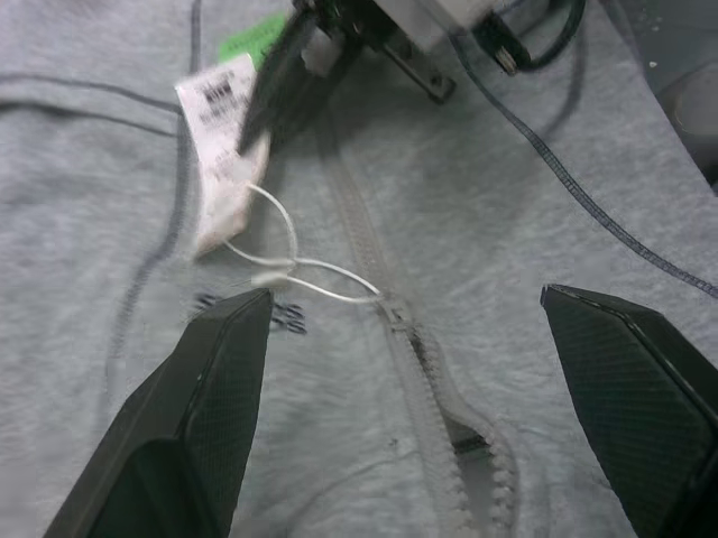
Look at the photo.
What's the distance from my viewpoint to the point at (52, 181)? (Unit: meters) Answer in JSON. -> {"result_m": 0.185}
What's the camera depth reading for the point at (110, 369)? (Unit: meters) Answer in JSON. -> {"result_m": 0.154}
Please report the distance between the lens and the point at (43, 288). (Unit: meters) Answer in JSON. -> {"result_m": 0.164}
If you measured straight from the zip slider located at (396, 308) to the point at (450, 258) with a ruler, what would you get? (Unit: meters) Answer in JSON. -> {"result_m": 0.032}
